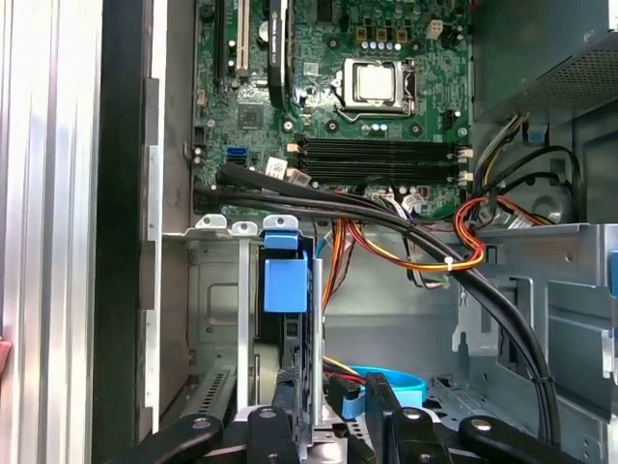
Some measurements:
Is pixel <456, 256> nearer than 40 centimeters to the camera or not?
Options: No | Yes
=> Yes
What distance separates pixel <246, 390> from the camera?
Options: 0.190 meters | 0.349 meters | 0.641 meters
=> 0.190 meters
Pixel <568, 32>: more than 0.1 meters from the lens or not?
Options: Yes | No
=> Yes
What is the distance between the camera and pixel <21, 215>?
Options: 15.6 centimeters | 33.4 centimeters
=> 33.4 centimeters
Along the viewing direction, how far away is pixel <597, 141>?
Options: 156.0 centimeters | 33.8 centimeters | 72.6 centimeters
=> 33.8 centimeters
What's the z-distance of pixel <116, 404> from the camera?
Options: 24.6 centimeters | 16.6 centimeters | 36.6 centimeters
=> 16.6 centimeters
